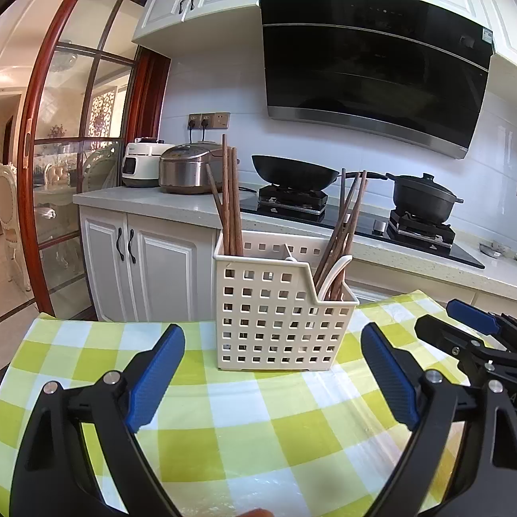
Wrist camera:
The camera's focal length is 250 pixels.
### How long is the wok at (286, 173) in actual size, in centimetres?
26.3 centimetres

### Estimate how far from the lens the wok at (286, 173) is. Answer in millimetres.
721 millimetres

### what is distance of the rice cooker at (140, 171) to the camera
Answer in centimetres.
96.7 centimetres

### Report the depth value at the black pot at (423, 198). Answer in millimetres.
636 millimetres

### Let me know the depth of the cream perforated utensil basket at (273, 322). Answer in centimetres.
24.1 centimetres

